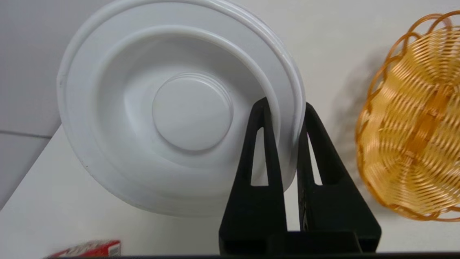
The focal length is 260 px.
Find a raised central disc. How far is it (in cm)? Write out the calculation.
Pixel: (179, 103)
Edge pixels: (152, 112), (232, 112)
Size in the image = 232 − 152 = 80 px
Physical size ≈ 5.5 cm
Depth = focal length × physical size ÷ size in the image = 260 × 5.5 ÷ 80 = 17.9 cm
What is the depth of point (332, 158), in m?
0.124
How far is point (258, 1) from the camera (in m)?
0.341
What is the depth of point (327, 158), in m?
0.128
